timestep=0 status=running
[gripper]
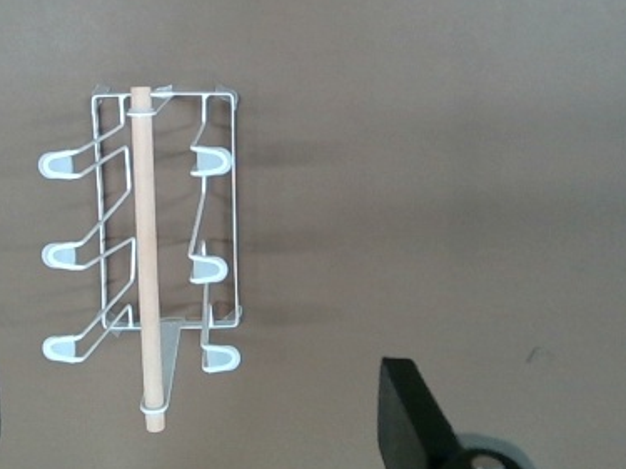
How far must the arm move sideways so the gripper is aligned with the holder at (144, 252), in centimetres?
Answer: 4.9 cm left.
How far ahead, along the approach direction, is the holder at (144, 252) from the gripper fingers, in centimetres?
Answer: About 28.1 cm.
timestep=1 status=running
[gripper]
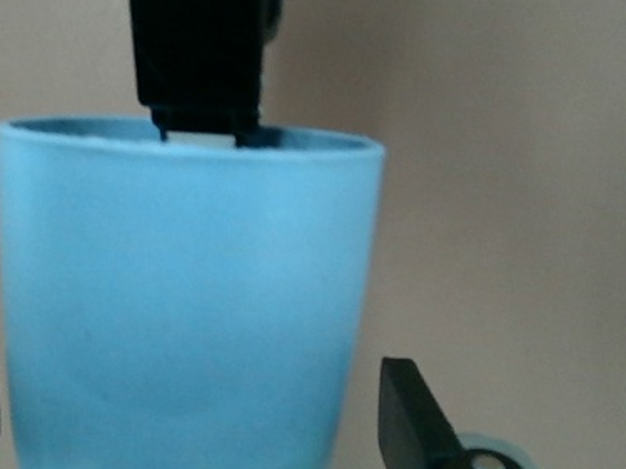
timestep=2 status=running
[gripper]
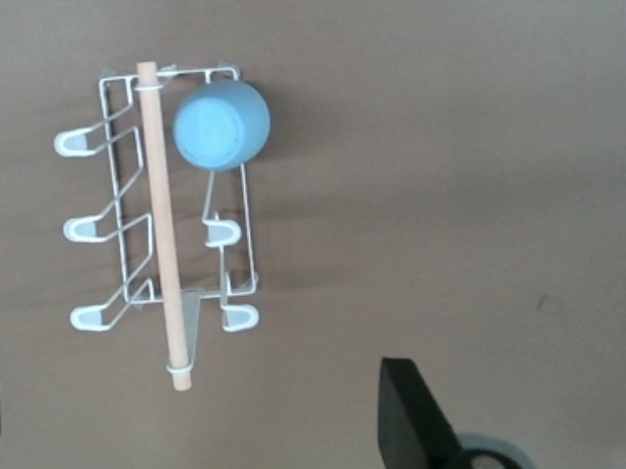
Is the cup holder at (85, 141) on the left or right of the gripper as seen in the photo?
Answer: Left.
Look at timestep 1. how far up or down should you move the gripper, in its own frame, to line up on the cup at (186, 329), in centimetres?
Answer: 2.8 cm up.
